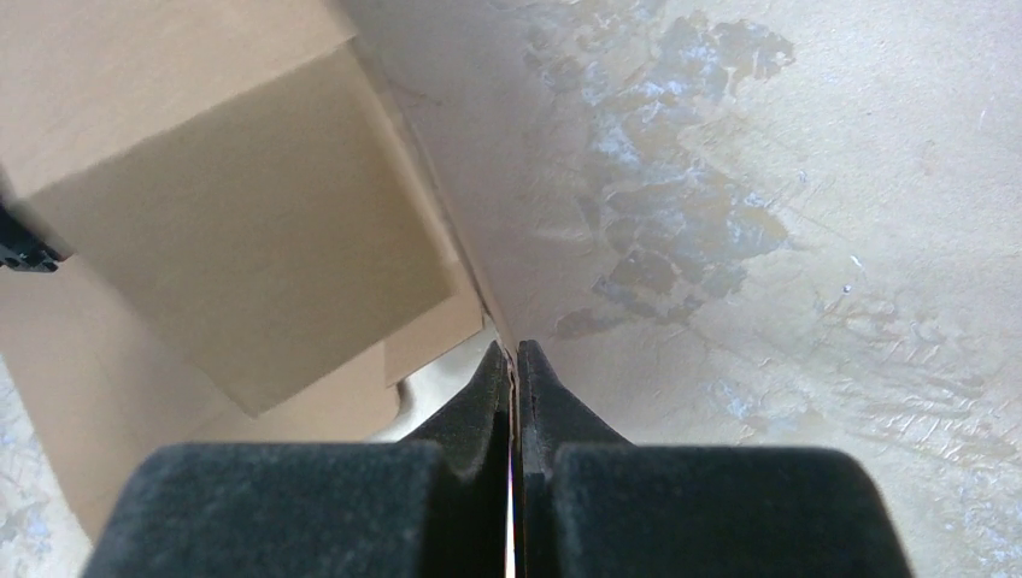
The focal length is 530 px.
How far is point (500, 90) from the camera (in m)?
0.268
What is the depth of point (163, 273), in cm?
9.1
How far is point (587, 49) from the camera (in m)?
0.258
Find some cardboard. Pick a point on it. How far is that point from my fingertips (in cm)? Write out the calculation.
Where the fingertips would meet: at (515, 351), depth ≈ 15.0 cm
Cardboard: at (204, 159), depth ≈ 8.6 cm
Forward = object depth - fingertip depth = 8.6 - 15.0 = -6.4 cm
Right of the fingertips ≈ -5.1 cm
Down from the fingertips ≈ -3.8 cm
Distance = sqrt(forward^2 + right^2 + down^2) = sqrt((-6.4)^2 + (-5.1)^2 + (-3.8)^2) = 9.0 cm
